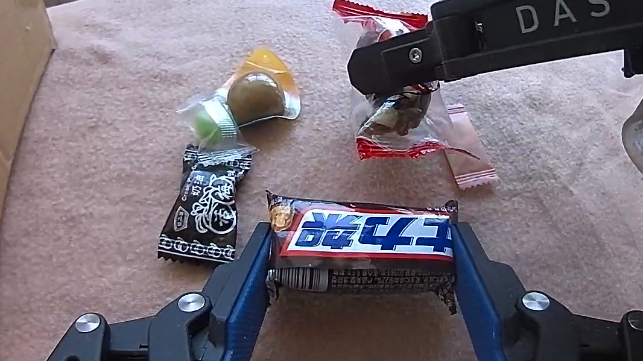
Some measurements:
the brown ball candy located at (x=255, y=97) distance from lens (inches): 6.1
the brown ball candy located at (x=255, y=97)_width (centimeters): 2.5
